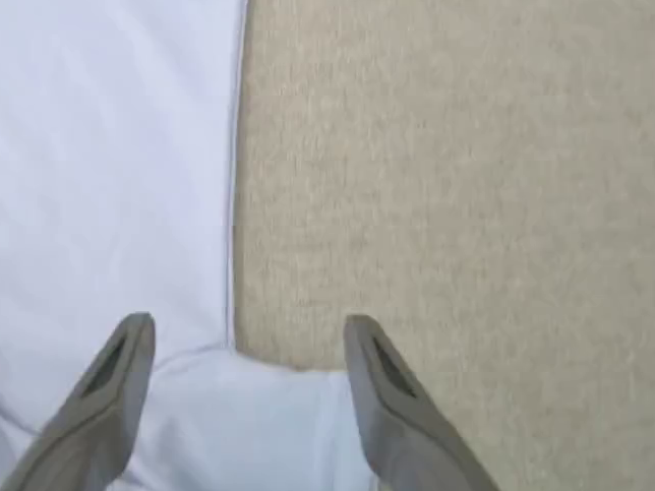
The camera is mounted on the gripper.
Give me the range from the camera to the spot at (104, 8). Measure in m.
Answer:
Around 0.270 m.
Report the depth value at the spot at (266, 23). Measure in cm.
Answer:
Around 25.0 cm.
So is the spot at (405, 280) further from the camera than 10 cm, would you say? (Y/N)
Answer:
Y.
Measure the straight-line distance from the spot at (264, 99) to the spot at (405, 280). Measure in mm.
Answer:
Around 105 mm.
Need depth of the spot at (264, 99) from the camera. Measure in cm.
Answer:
Around 23.0 cm.
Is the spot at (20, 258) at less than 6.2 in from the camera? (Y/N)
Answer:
N.
